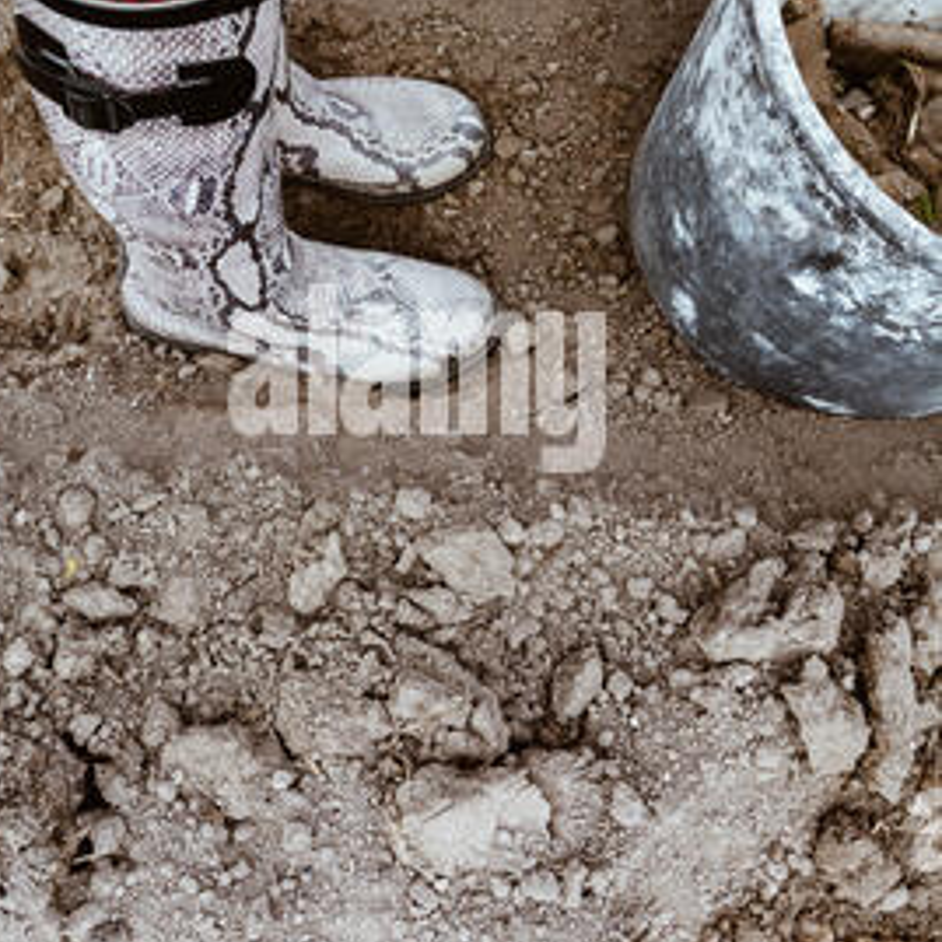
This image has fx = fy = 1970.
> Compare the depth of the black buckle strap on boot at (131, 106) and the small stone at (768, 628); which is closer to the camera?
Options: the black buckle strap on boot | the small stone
the black buckle strap on boot
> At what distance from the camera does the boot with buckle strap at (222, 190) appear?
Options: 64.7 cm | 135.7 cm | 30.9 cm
135.7 cm
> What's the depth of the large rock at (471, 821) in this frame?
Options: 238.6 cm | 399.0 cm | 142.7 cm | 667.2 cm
142.7 cm
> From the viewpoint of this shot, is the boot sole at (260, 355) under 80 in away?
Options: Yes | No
Yes
